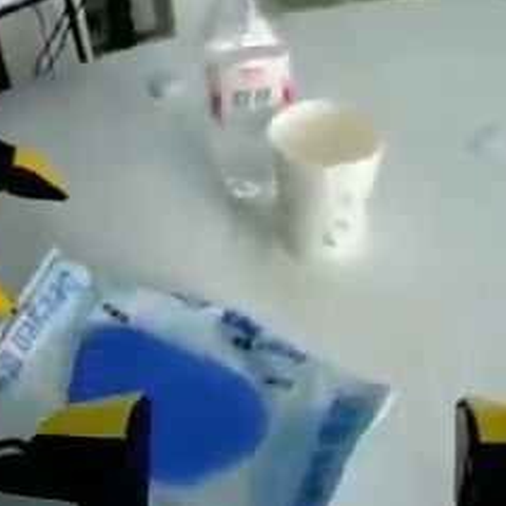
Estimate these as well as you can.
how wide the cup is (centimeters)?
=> about 5.5 cm
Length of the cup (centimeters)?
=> about 9.9 cm
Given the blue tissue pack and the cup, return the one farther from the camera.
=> the cup
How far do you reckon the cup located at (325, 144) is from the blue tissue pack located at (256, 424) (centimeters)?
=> about 16.2 cm
